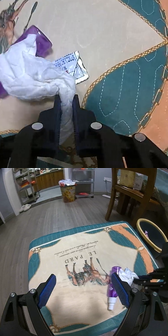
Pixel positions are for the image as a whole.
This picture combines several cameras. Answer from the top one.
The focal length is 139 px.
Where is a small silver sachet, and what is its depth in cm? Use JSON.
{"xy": [75, 65], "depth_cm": 14.7}
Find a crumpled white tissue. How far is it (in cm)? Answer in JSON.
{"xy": [32, 72], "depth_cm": 11.8}
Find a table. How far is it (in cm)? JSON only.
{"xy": [113, 13], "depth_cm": 15.9}
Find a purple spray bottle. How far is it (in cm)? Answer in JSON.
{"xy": [39, 40], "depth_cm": 13.2}
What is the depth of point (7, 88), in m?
0.118
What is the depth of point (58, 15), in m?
0.172
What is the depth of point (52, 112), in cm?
9.4
